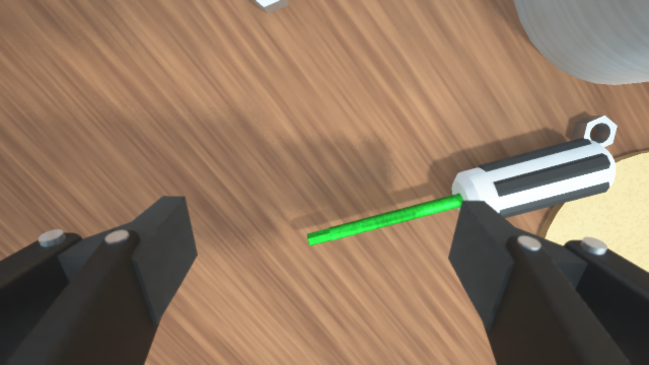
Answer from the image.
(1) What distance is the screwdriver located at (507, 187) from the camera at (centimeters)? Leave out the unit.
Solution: 11.9
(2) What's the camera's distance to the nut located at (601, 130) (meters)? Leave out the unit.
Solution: 0.136
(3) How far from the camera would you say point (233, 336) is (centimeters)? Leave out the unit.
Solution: 15.7
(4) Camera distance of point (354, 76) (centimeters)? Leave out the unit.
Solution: 13.3
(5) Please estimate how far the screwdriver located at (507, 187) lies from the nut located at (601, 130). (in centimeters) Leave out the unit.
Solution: 5.9
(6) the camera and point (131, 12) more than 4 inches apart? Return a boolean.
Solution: true
